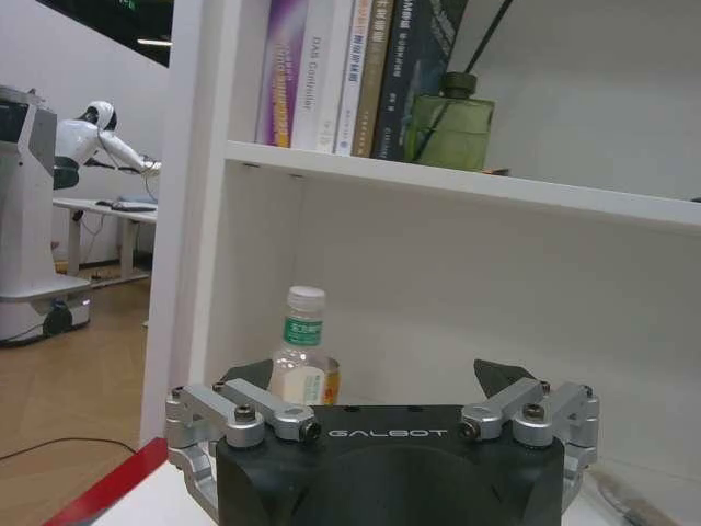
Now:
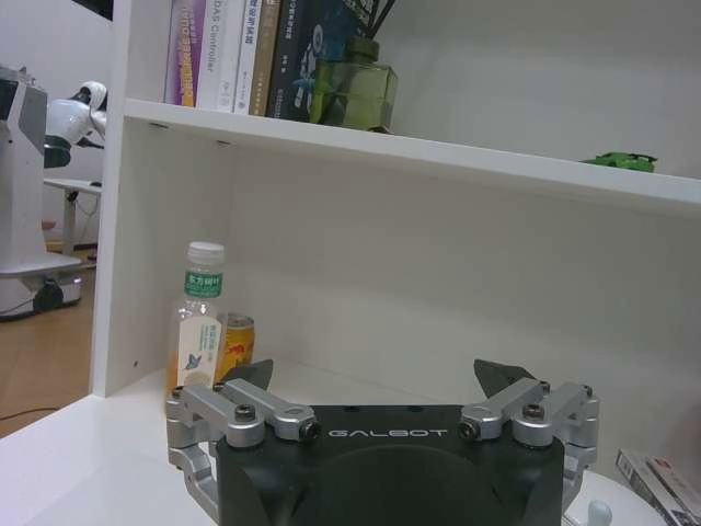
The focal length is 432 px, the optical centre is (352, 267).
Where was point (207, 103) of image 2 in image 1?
[305, 142]
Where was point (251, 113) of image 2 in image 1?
[354, 152]
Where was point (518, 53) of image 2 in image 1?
[605, 82]
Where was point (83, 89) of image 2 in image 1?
[90, 108]
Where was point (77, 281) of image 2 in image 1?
[85, 302]
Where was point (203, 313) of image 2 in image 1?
[305, 363]
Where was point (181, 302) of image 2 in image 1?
[281, 351]
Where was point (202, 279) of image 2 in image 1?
[305, 328]
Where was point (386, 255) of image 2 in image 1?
[465, 289]
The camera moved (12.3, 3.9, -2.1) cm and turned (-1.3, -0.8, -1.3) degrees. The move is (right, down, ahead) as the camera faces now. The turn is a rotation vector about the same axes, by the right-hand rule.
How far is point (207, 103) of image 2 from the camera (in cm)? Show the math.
Same point in image 1: (305, 142)
Lens distortion: small
Corrected for the turn = (305, 142) rotated by (1.3, 0.8, 1.3) degrees = (314, 131)
Disparity in x = 314 − 207 = 107 px
Pixels from centre = 314 − 352 = -38 px
Depth = (focal length × move right − pixels from centre × move ahead) ÷ disparity = (432 × 12.3 − (-38) × (-2.1)) ÷ 107 = (5313.6 − 79.8) ÷ 107 = 5233.8 ÷ 107 = 48.9 cm
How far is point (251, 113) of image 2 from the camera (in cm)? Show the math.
Same point in image 1: (354, 152)
Lens distortion: small
Corrected for the turn = (354, 152) rotated by (1.3, 0.8, 1.3) degrees = (363, 142)
Disparity in x = 363 − 251 = 112 px
Pixels from centre = 363 − 352 = 11 px
Depth = (focal length × move right − pixels from centre × move ahead) ÷ disparity = (432 × 12.3 − 11 × (-2.1)) ÷ 112 = (5313.6 − (-23.1)) ÷ 112 = 5336.7 ÷ 112 = 47.6 cm
